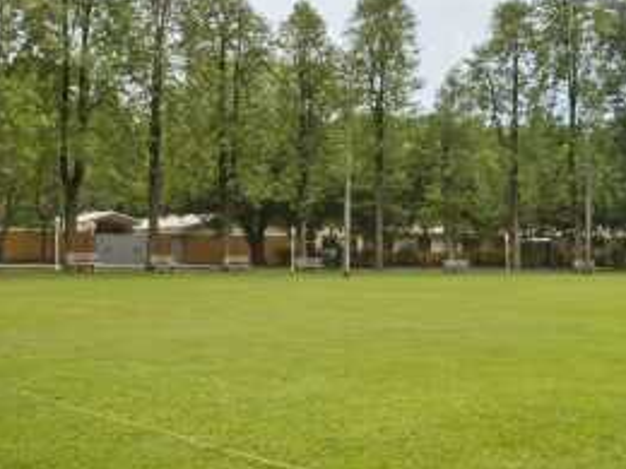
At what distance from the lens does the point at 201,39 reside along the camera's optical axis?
52.9 metres

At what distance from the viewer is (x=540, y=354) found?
44.7ft

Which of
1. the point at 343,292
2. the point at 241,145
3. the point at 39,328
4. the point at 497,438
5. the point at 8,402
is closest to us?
the point at 497,438

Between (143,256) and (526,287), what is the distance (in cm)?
3086

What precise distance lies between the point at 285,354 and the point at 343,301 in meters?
12.4

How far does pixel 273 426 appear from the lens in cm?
866

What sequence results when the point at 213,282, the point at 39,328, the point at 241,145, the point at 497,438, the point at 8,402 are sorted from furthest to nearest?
the point at 241,145 → the point at 213,282 → the point at 39,328 → the point at 8,402 → the point at 497,438

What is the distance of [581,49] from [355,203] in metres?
19.0

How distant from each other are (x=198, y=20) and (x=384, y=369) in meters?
43.3

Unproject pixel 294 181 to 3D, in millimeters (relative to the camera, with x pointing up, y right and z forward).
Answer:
(3240, -984, 56790)

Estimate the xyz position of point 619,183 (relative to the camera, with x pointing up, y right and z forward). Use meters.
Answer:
(3.36, 20.66, 59.73)

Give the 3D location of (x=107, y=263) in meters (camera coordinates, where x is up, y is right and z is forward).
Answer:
(-1.58, -11.53, 55.96)

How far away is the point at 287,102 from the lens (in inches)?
2251

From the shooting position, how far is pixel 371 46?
2287 inches

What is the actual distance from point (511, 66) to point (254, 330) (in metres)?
47.4

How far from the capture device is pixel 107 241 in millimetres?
58270

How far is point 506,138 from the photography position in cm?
6143

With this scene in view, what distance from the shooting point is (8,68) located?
47.4 meters

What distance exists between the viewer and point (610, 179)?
194 ft

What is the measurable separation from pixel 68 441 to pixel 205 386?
9.64ft

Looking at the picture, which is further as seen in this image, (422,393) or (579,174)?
(579,174)

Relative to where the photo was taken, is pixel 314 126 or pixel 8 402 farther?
pixel 314 126

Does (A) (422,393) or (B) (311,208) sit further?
(B) (311,208)
